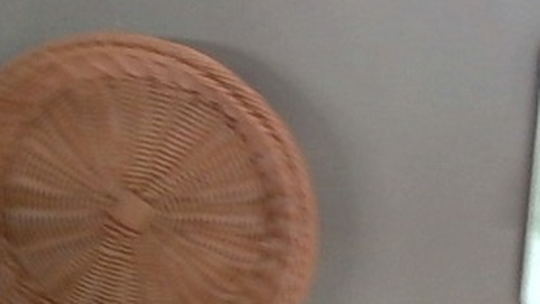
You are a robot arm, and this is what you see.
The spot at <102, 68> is 29 millimeters above the table.
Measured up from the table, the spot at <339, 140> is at 0 millimeters.
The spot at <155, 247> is 15 millimeters above the table.
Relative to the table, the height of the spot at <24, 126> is 17 millimeters.
